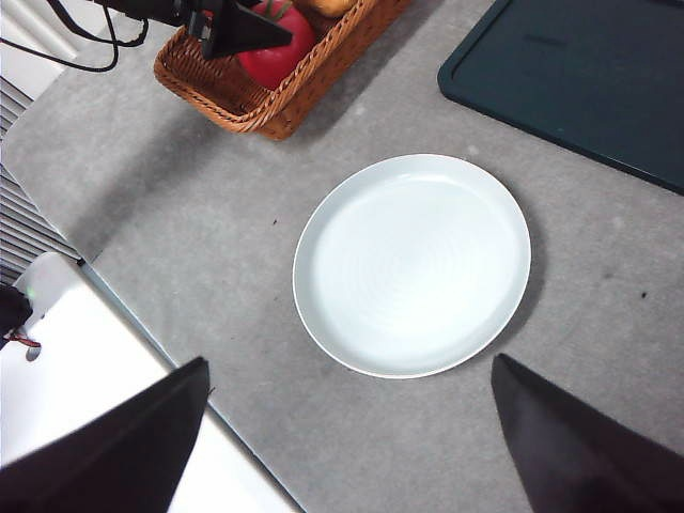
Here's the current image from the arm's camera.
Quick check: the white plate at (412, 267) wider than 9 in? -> Nope
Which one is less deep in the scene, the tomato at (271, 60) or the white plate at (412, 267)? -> The white plate
